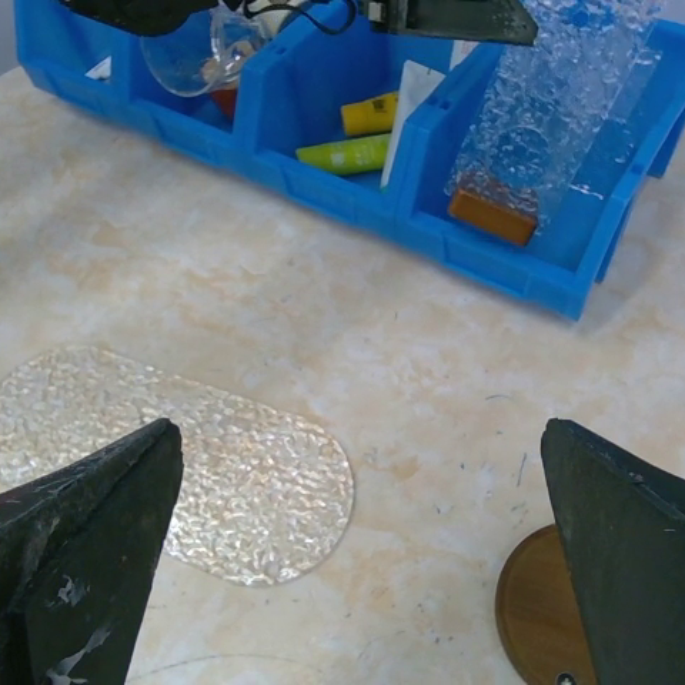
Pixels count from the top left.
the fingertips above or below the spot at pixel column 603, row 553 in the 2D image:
Above.
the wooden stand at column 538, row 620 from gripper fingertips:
24.2 cm.
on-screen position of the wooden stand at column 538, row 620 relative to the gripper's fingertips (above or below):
Below.
